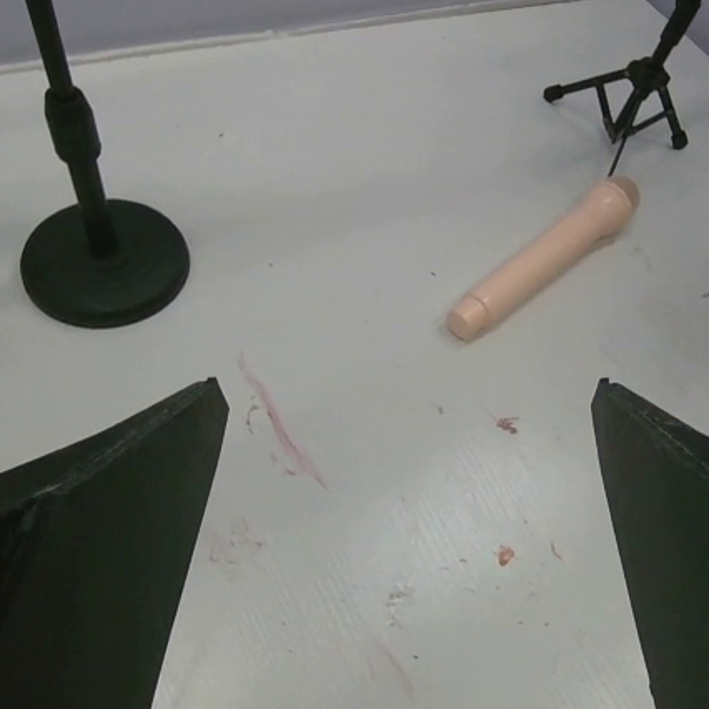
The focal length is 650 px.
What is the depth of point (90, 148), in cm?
38.0
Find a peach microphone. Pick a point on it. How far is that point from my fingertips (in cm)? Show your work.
Where the fingertips would meet: at (407, 399), depth ~ 14.9 cm
Peach microphone: at (606, 208), depth ~ 56.9 cm
Ahead = object depth - fingertip depth = 56.9 - 14.9 = 42.0 cm
Right of the fingertips ~ 15.6 cm
Down from the fingertips ~ -11.4 cm
Straight-line distance = sqrt(ahead**2 + right**2 + down**2) = sqrt(42.0**2 + 15.6**2 + (-11.4)**2) = 46.2 cm
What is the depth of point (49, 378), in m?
0.415
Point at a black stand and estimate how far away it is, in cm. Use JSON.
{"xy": [648, 75], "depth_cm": 61.4}
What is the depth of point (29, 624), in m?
0.079
